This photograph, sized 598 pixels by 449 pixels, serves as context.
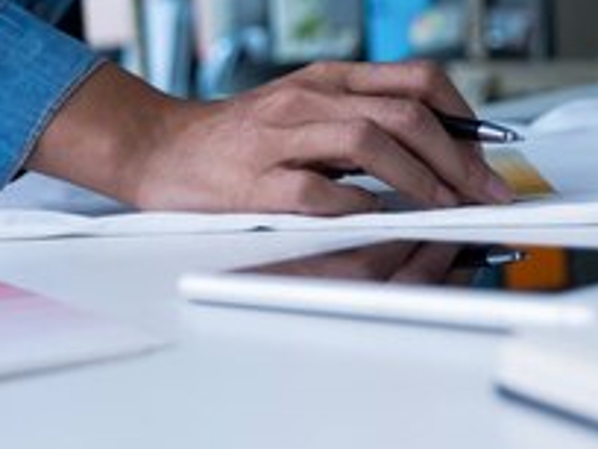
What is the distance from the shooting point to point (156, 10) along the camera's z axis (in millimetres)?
3934

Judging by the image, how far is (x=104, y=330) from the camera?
52 centimetres

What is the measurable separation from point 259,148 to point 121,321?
19cm

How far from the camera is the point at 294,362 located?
467 mm

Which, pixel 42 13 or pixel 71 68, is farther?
pixel 42 13

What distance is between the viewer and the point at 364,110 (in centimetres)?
70

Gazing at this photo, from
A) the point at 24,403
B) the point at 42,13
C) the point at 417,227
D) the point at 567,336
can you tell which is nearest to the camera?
the point at 567,336

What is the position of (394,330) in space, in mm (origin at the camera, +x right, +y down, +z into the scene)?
(29, 32, 494)

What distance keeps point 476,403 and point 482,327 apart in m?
0.07

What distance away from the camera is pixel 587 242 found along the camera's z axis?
1.97ft

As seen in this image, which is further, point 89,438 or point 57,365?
point 57,365

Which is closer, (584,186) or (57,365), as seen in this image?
(57,365)

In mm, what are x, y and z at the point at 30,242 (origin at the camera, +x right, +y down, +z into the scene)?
(-119, 7, 743)

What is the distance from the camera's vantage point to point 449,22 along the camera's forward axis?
13.8ft

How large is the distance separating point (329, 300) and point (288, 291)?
0.02 meters

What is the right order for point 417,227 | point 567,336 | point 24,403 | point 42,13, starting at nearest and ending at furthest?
1. point 567,336
2. point 24,403
3. point 417,227
4. point 42,13

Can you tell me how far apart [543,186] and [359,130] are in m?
0.12

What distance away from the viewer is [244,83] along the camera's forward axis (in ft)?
9.68

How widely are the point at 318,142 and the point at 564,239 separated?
134 mm

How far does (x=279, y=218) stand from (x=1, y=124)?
139mm

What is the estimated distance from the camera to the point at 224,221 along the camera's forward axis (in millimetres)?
714

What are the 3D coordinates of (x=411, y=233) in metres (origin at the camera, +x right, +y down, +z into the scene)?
(0.05, 0.00, 0.67)

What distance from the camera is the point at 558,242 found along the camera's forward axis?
58 centimetres
